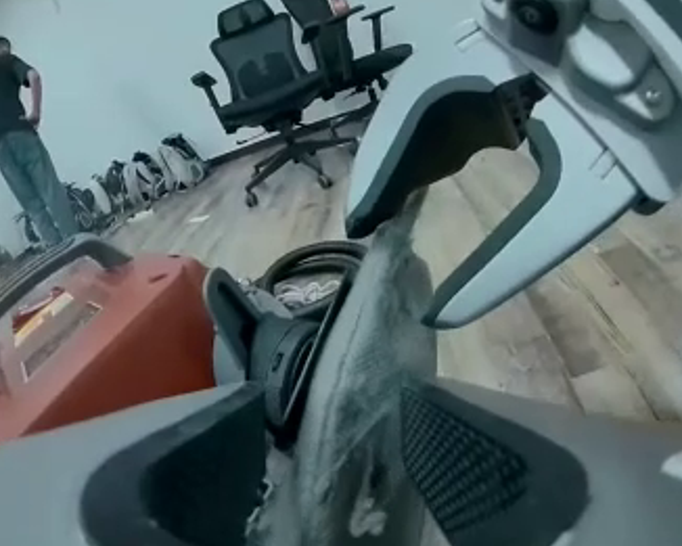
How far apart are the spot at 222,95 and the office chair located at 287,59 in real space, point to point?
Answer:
1012 millimetres.
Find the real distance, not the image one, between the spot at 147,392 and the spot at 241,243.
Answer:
1161 millimetres.
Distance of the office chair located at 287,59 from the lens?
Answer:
1625 millimetres.
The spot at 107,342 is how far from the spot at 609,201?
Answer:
206 millimetres.
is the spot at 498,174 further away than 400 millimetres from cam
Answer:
Yes.
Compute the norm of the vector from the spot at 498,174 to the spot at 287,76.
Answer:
1345 millimetres.
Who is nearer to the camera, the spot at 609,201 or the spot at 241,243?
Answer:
The spot at 609,201.
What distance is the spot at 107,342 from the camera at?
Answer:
125 millimetres.
